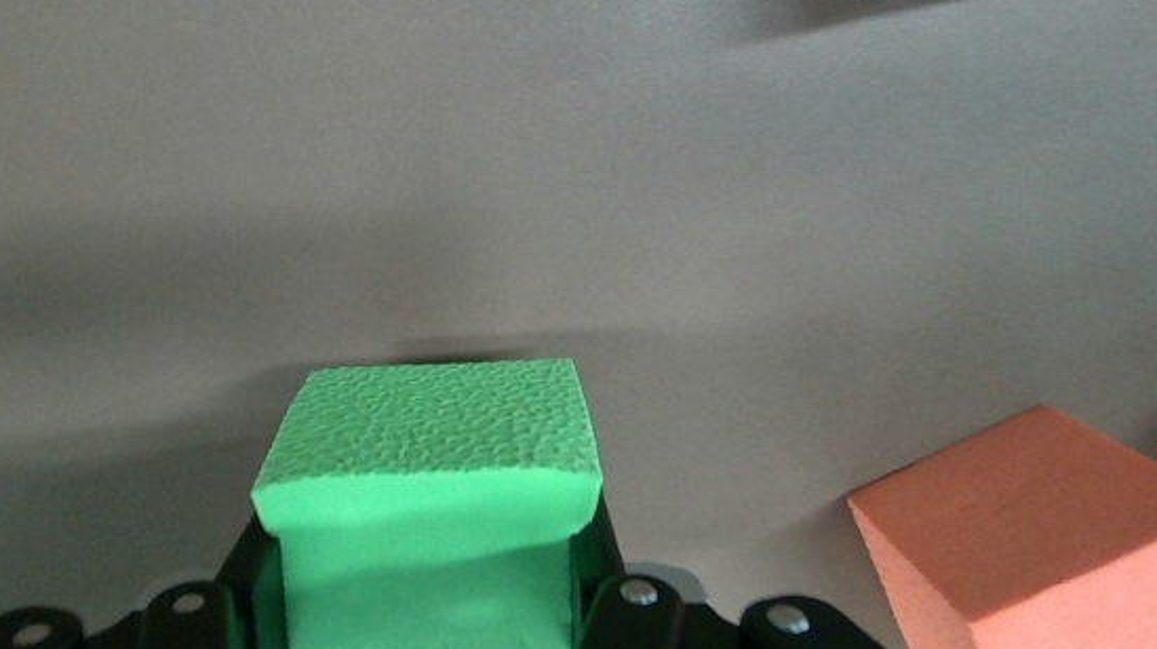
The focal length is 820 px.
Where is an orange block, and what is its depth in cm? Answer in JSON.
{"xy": [1014, 538], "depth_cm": 18.9}
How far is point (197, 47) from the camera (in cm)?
20.8
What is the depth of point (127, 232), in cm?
21.5
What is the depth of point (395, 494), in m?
0.132
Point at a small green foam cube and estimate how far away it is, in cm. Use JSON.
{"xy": [424, 494], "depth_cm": 13.2}
